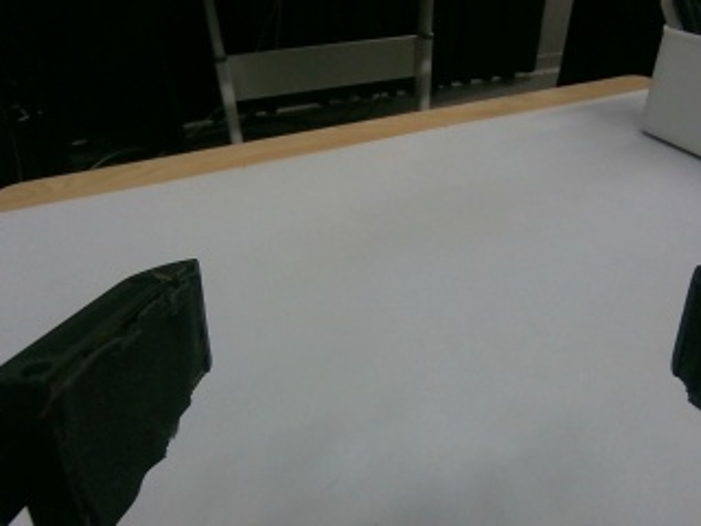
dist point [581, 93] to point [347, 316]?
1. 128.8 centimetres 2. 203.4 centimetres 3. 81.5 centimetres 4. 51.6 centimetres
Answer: 4.
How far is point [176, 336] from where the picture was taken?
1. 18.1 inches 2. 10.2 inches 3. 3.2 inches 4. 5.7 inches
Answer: 3.
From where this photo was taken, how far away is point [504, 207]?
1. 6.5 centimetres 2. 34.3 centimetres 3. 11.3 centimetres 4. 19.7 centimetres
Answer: 2.
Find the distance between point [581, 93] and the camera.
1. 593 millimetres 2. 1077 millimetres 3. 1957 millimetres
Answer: 1.
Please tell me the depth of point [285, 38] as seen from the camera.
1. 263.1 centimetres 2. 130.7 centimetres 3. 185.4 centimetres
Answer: 3.
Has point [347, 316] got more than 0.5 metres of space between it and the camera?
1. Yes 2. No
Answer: 2.
